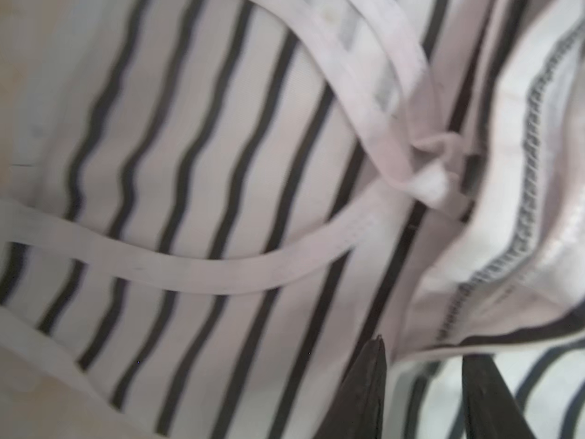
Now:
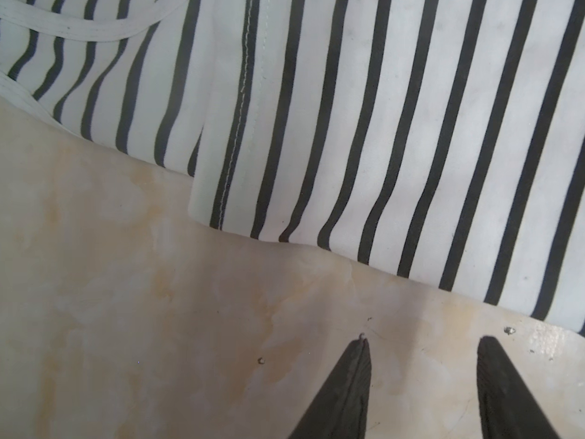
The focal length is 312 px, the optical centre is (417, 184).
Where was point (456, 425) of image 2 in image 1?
out of view
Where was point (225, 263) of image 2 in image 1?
out of view
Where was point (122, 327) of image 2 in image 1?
out of view
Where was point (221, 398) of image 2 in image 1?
out of view
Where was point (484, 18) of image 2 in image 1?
out of view
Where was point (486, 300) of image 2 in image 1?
out of view
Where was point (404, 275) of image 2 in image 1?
out of view
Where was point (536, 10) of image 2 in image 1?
out of view
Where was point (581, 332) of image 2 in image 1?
out of view
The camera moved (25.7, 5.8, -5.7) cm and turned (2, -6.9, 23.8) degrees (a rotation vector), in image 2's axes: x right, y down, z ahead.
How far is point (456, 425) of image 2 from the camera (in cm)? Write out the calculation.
Same point in image 1: out of view, so can't triangulate
Depth ≈ 15.0 cm
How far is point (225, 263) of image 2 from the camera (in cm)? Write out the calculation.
Same point in image 1: out of view, so can't triangulate
Depth ≈ 15.9 cm
